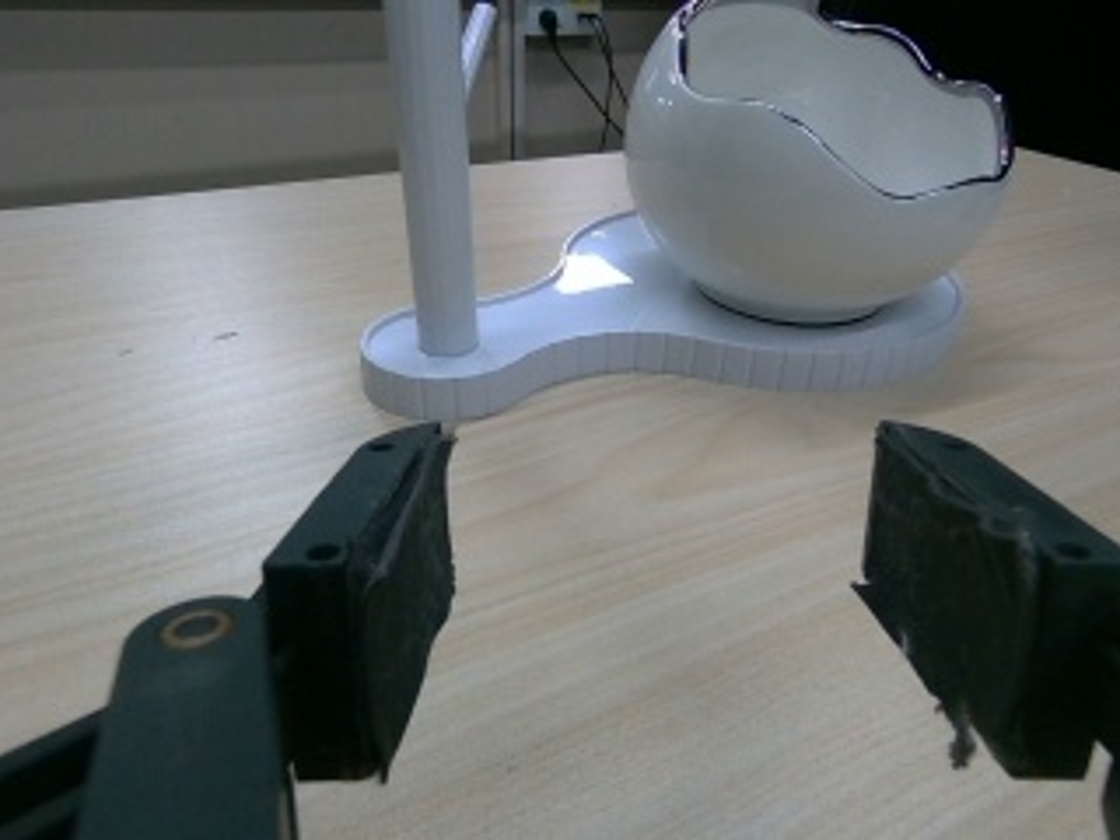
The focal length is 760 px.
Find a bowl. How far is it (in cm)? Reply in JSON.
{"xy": [817, 159], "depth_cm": 21.7}
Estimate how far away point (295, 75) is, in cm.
133.0
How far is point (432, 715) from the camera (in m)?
0.146
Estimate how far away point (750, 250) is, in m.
0.242
